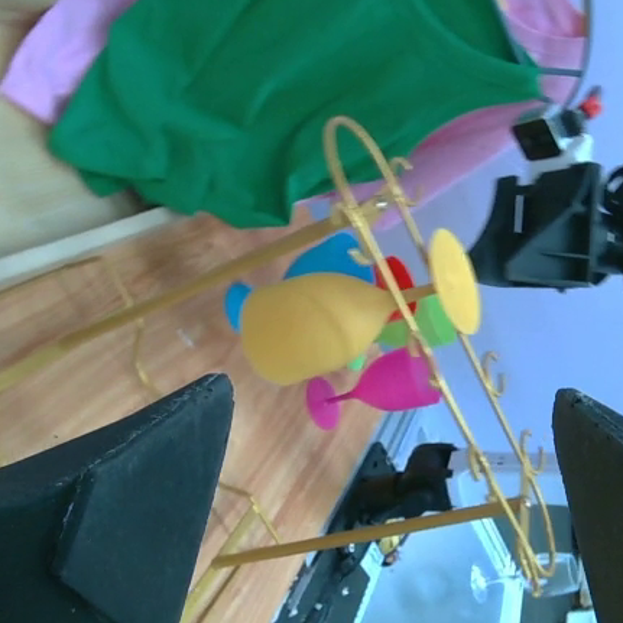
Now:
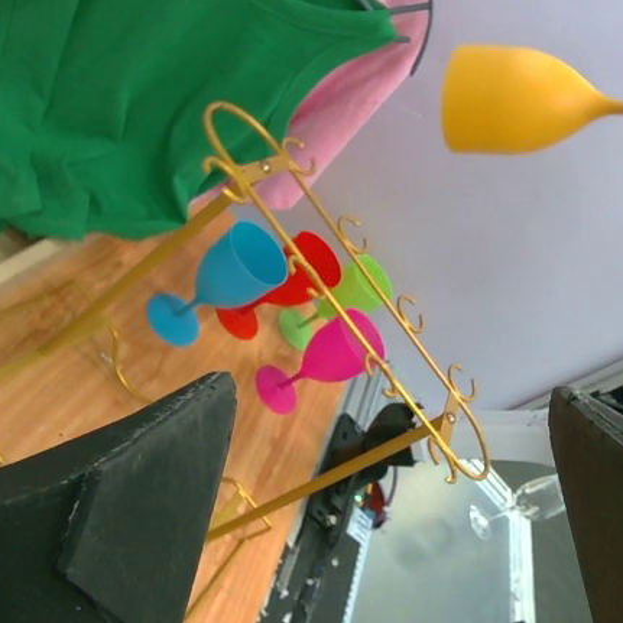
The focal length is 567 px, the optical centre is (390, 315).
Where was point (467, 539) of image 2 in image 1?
[464, 598]
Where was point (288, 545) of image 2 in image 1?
[305, 564]
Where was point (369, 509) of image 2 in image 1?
[383, 544]
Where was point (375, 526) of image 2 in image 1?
[385, 564]
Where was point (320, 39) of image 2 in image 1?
[467, 81]
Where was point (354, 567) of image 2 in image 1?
[361, 601]
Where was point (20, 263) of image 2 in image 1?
[128, 227]
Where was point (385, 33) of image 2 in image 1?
[529, 89]
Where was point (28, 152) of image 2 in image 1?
[161, 121]
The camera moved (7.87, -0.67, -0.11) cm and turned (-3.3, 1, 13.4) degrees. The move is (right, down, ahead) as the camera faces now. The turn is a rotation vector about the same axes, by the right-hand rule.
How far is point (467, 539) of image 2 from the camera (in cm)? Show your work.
Match in image 1: (464, 598)
Lens distortion: small
Corrected for the turn = (464, 598) rotated by (3.3, -1, -13.4) degrees = (510, 535)
Shift in x = 510 - 467 = 43 px
Pixels from centre = 510 - 390 = 120 px
Depth = (focal length * move right - pixels from centre * move ahead) / shift = (567 * 7.87 - 120 * (-0.11)) / 43 = (4462.29 - (-13.2)) / 43 = 4475.49 / 43 = 104.1 cm
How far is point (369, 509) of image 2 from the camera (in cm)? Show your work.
Match in image 1: (383, 544)
Lens distortion: small
Corrected for the turn = (383, 544) rotated by (3.3, -1, -13.4) degrees = (422, 504)
Shift in x = 422 - 369 = 53 px
Pixels from centre = 422 - 390 = 32 px
Depth = (focal length * move right - pixels from centre * move ahead) / shift = (567 * 7.87 - 32 * (-0.11)) / 53 = (4462.29 - (-3.52)) / 53 = 4465.81 / 53 = 84.3 cm
